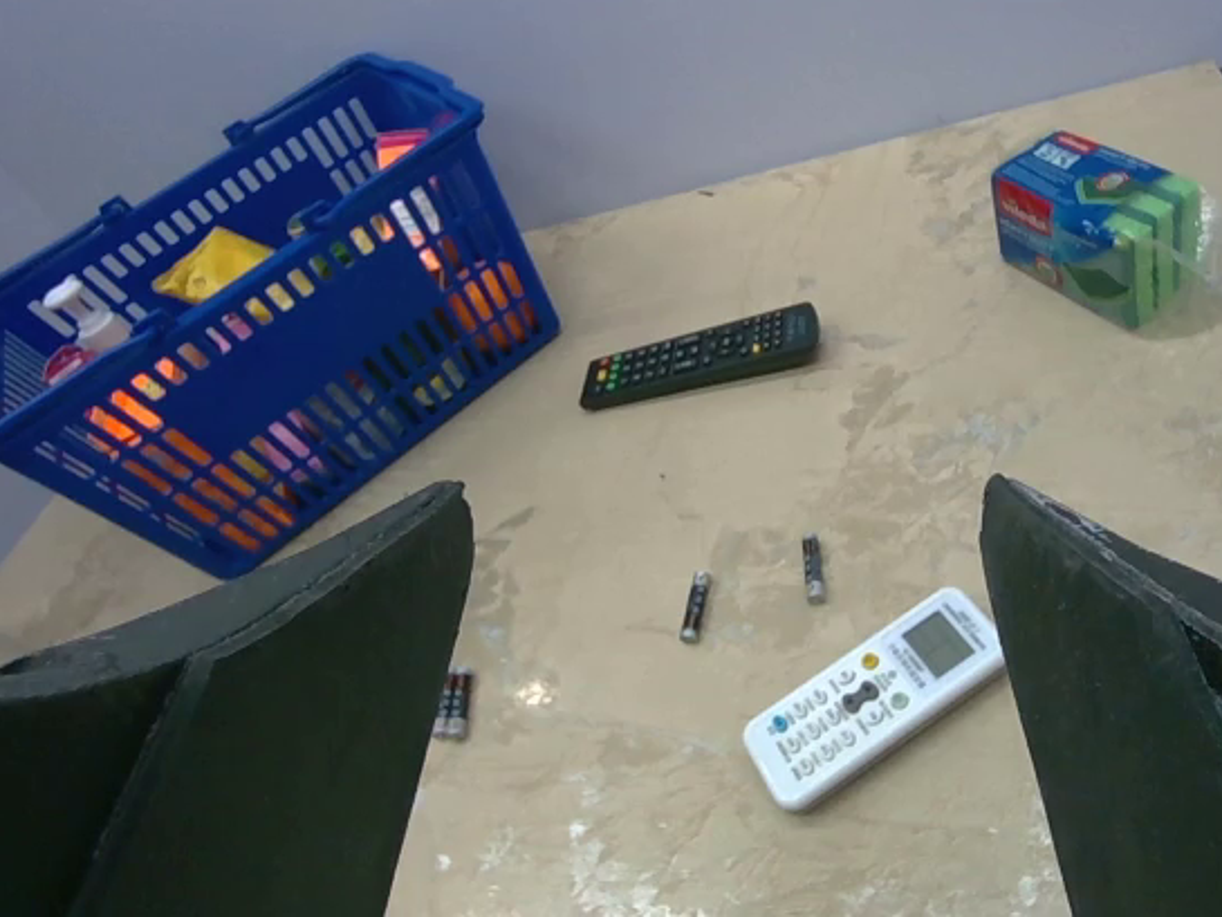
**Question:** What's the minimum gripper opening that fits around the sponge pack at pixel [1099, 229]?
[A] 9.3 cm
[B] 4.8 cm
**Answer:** A

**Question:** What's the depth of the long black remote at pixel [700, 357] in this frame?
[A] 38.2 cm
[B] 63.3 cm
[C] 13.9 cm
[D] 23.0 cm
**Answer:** B

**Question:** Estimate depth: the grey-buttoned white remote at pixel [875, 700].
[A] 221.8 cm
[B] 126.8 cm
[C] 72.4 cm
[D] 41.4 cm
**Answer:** D

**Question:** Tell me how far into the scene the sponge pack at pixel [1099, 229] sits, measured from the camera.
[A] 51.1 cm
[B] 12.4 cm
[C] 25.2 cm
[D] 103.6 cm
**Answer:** A

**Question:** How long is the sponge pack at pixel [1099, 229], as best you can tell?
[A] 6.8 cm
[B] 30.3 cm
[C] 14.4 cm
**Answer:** C

